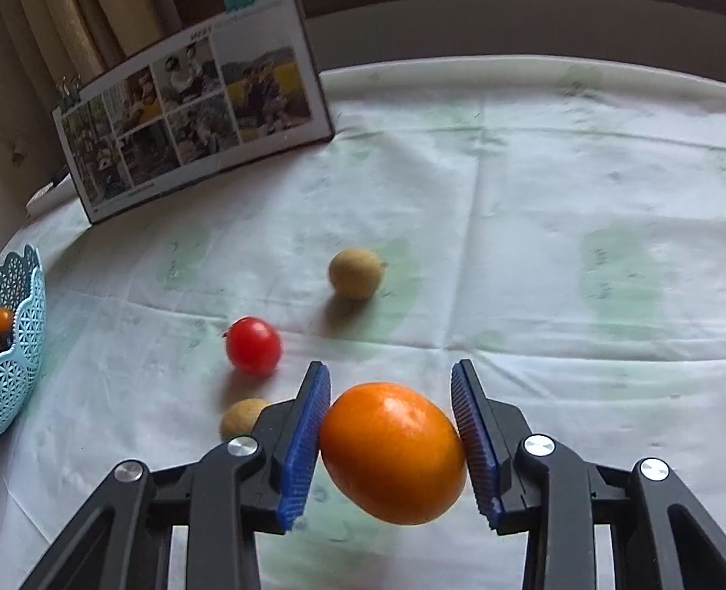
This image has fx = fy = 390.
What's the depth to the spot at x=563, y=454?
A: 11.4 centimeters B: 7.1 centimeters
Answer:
B
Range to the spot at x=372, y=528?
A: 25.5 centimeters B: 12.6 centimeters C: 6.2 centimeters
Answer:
B
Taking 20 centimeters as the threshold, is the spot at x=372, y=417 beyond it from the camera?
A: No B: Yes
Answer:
A
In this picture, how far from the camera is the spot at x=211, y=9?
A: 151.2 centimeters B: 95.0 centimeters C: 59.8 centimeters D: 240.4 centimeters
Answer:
C
